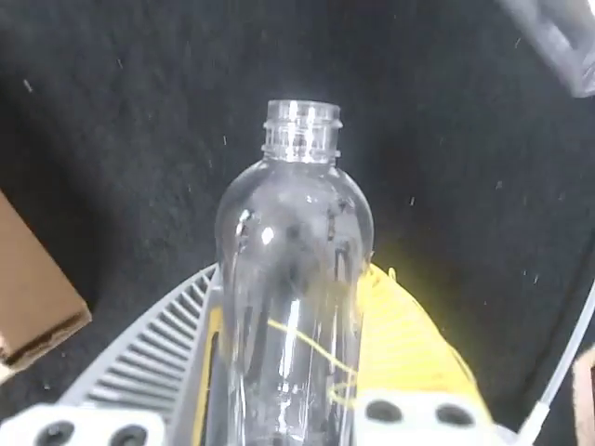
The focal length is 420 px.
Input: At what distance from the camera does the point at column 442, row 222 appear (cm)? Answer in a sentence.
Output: Relative to the camera, the point at column 442, row 222 sits at a depth of 16.4 centimeters.
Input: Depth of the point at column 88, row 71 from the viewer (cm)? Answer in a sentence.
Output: The point at column 88, row 71 lies at roughly 16.3 centimeters from the camera.
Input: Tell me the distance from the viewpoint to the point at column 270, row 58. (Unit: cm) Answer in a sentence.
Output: The range from the camera to the point at column 270, row 58 is 16.4 centimeters.
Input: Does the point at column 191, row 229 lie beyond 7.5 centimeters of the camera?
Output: yes
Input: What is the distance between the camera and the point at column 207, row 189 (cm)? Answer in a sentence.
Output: The point at column 207, row 189 is at a depth of 16.3 centimeters.
